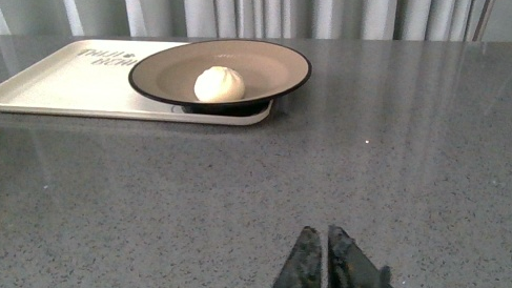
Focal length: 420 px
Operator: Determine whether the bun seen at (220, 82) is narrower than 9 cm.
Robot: yes
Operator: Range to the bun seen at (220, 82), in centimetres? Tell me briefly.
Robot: It's roughly 46.6 cm from the lens.
